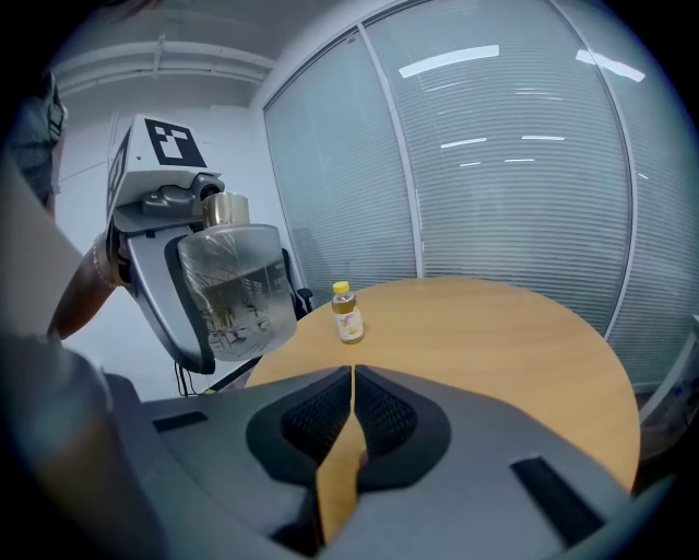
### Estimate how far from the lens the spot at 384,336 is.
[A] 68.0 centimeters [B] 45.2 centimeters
[B] 45.2 centimeters

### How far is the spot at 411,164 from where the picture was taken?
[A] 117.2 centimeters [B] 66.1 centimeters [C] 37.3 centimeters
[B] 66.1 centimeters

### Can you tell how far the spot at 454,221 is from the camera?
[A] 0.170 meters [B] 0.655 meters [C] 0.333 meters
[B] 0.655 meters

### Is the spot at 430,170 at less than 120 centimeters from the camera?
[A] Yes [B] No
[A] Yes

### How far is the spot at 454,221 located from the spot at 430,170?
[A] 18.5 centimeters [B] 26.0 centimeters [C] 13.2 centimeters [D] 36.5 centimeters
[B] 26.0 centimeters

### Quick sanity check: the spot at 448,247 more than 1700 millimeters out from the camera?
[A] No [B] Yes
[A] No

